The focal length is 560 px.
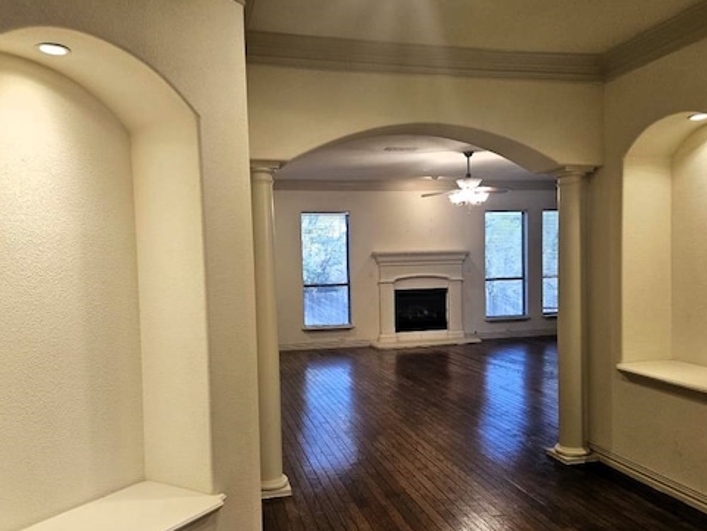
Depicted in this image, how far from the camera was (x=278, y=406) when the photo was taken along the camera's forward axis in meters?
3.68

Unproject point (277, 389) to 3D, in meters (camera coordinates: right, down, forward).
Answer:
(-0.50, 0.81, 3.66)

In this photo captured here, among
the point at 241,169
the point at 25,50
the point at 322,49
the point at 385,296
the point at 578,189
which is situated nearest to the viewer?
the point at 25,50

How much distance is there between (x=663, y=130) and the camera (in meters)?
3.66

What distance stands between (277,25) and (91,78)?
126 cm

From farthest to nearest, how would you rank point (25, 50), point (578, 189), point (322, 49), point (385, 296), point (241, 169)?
1. point (385, 296)
2. point (578, 189)
3. point (322, 49)
4. point (241, 169)
5. point (25, 50)

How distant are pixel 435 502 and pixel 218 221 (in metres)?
2.28

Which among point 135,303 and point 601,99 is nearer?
point 135,303

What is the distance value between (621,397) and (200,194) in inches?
125

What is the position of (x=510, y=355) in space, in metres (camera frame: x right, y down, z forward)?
(2.49, 1.42, 8.84)

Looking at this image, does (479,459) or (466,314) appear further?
(466,314)

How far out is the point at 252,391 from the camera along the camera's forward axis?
105 inches

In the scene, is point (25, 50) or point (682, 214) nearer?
point (25, 50)

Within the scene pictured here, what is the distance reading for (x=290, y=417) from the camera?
18.5 feet

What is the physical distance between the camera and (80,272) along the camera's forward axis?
2.44 metres

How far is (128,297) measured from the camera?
2641mm

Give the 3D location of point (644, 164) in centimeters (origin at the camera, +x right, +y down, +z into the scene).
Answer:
(201, -70, 390)

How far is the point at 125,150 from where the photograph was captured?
2.65 metres

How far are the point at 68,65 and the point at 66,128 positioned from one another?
0.84ft

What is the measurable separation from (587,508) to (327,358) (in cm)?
590

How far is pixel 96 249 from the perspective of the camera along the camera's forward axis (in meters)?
2.51

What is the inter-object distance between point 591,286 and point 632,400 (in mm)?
864

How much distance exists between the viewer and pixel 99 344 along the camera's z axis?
8.24 feet
